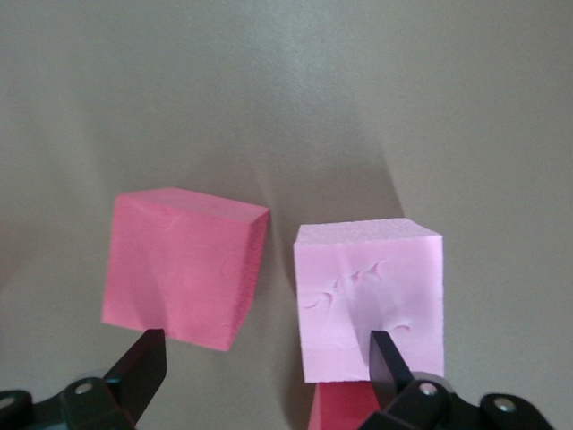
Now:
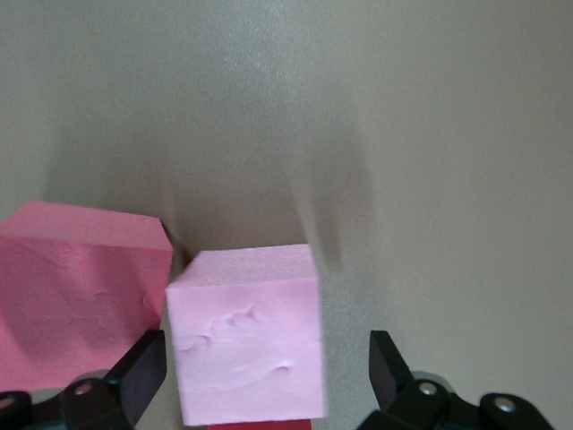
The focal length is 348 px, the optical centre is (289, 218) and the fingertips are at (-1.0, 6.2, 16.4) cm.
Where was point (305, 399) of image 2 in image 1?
[426, 360]
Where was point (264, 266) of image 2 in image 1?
[376, 231]
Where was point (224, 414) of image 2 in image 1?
[343, 372]
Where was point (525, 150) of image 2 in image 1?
out of view
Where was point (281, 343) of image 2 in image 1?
[403, 301]
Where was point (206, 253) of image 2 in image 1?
[306, 226]
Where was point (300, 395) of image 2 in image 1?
[420, 355]
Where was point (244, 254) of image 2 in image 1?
[347, 226]
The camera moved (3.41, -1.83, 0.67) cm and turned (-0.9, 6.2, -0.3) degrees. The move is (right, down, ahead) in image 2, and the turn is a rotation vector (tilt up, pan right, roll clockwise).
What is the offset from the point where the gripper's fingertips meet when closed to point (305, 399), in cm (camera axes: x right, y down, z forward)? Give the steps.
Match in image 1: (426, 360)
Lens distortion: small
With the camera's turn undone = (426, 360) rotated by (0.9, -6.2, 0.3) degrees = (383, 349)
Disparity in x = 383 − 305 = 78 px
Pixels from centre = 383 − 289 = 94 px
Depth = (focal length × move right − pixels from centre × move ahead) / disparity = (348 × 3.41 − 94 × 0.67) / 78 = (1186.68 − 62.98) / 78 = 1123.7 / 78 = 14.4 cm
Right of the camera = (x − centre x) × depth / focal length = (305 − 289) × 14.4 / 348 = 0.7 cm
Down from the camera = (y − centre y) × depth / focal length = (399 − 218) × 14.4 / 348 = 7.5 cm
From the fingertips = (right, down, depth) − fingertips = (0.7, 7.5, 14.4) − (-1.0, 6.2, 16.4) = (1.7, 1.3, -2.0) cm
Would the fingertips close on that exact spot? maybe
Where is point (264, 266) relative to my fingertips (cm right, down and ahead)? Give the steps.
Match in image 1: (376, 231)
Lens distortion: small
With the camera's turn undone = (376, 231) rotated by (0.9, -6.2, 0.3) degrees = (337, 226)
Disparity in x = 337 − 264 = 73 px
Pixels from centre = 337 − 289 = 48 px
Depth = (focal length × move right − pixels from centre × move ahead) / disparity = (348 × 3.41 − 48 × 0.67) / 73 = (1186.68 − 32.16) / 73 = 1154.52 / 73 = 15.8 cm
Right of the camera = (x − centre x) × depth / focal length = (264 − 289) × 15.8 / 348 = -1.1 cm
Down from the camera = (y − centre y) × depth / focal length = (266 − 218) × 15.8 / 348 = 2.2 cm
From the fingertips = (right, down, depth) − fingertips = (-1.1, 2.2, 15.8) − (-1.0, 6.2, 16.4) = (-0.1, -4.0, -0.6) cm
Would the fingertips close on that exact spot? no
